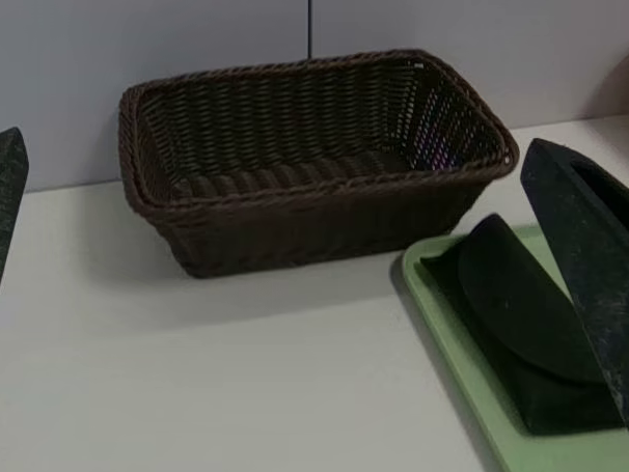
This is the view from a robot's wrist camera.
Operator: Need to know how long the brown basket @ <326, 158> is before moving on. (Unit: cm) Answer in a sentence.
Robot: Along its longest axis, the brown basket @ <326, 158> measures 29.3 centimetres.
